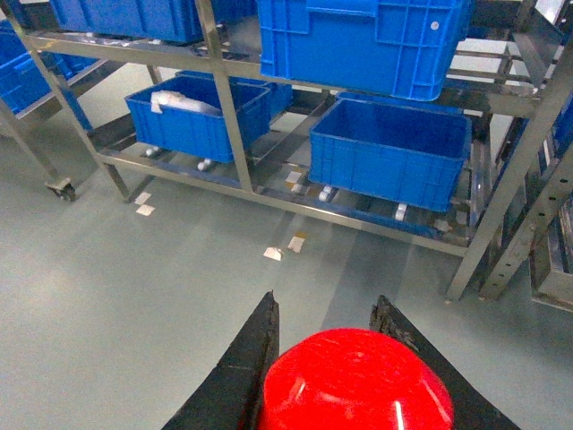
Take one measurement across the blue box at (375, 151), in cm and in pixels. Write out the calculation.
Real size ≈ 40.9 cm
Edges: (311, 142), (462, 165)
Size in pixels = sqrt((462 - 311)^2 + (165 - 142)^2) = 153 px
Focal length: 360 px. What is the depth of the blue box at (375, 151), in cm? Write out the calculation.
Distance = focal length * real size / size in pixels = 360 * 40.9 / 153 = 96.2 cm
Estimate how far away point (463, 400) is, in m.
0.062
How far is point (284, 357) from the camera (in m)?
0.071
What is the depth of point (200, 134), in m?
1.185
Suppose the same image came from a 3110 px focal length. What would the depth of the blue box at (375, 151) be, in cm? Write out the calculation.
Distance = focal length * real size / size in pixels = 3110 * 40.9 / 153 = 831.4 cm
